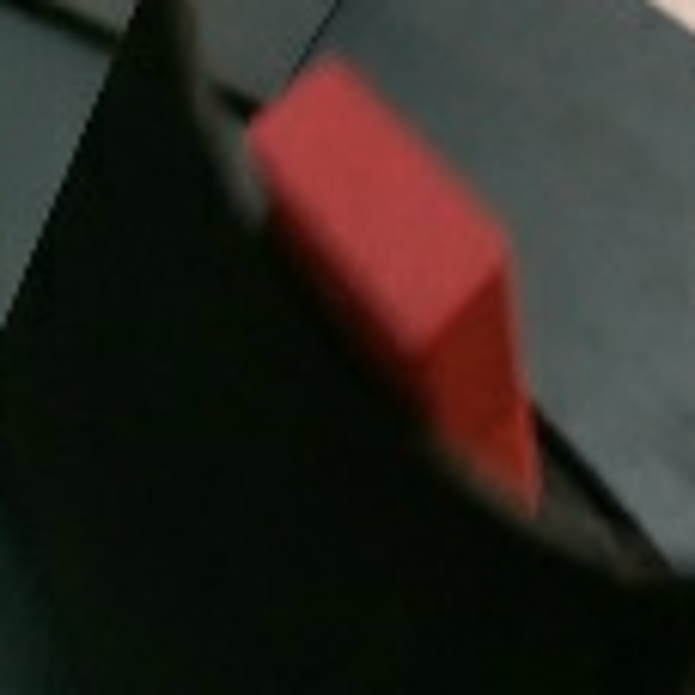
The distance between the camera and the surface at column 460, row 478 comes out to 112 mm.
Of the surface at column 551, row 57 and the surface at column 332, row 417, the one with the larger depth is the surface at column 551, row 57.
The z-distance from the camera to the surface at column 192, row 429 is 143 mm.
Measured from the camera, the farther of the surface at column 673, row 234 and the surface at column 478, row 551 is the surface at column 673, row 234.
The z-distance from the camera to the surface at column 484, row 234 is 116 mm.
